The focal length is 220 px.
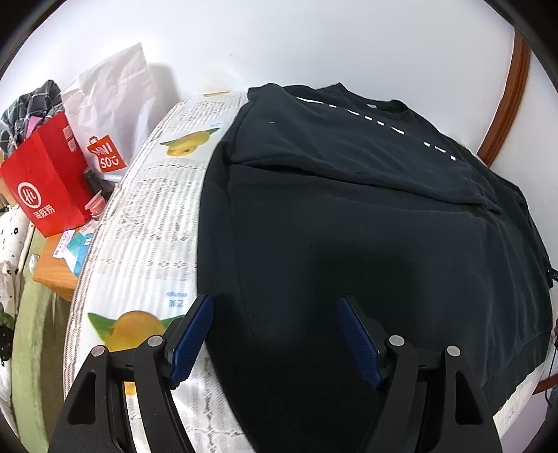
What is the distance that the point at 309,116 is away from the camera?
26.8cm

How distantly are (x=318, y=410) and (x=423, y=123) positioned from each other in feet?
1.917

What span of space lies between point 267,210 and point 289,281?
0.205 feet

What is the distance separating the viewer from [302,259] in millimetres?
151

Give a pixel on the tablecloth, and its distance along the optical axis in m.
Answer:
[150, 223], 0.167 m

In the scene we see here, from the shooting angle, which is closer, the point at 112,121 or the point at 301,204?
the point at 301,204

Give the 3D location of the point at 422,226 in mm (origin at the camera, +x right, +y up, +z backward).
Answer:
(145, 13, -172)

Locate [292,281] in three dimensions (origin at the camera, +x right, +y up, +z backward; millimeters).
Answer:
(12, -28, -141)

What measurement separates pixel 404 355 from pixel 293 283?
0.292 ft

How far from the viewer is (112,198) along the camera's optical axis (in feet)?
0.610

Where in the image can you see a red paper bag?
[45, 185]

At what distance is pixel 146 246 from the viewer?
0.505 feet

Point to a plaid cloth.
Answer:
[28,108]

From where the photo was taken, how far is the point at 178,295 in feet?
0.442

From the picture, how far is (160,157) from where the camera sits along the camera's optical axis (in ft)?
0.729

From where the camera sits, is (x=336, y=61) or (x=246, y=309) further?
(x=336, y=61)

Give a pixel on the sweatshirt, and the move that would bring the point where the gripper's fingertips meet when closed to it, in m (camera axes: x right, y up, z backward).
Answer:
(366, 244), offset (0.074, 0.032, -0.029)

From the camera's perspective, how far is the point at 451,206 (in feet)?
0.668

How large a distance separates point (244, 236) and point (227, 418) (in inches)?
5.01

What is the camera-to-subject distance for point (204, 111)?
0.307 metres

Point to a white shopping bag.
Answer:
[112,105]

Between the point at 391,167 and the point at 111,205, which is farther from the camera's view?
the point at 391,167
